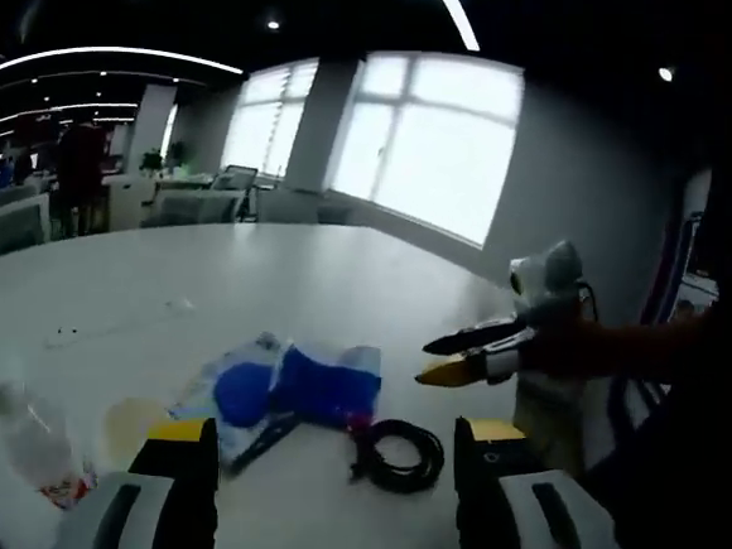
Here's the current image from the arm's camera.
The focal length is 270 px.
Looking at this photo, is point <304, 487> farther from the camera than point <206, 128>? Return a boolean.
false

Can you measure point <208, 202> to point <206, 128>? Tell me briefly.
Estimated: 169.3 inches.

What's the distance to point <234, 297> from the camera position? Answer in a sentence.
I'd estimate 19.0 inches.

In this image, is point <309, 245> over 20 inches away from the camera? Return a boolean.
true

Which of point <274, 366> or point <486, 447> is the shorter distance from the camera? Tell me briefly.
Looks like point <486, 447>.

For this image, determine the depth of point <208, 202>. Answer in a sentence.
I'd estimate 36.6 inches.

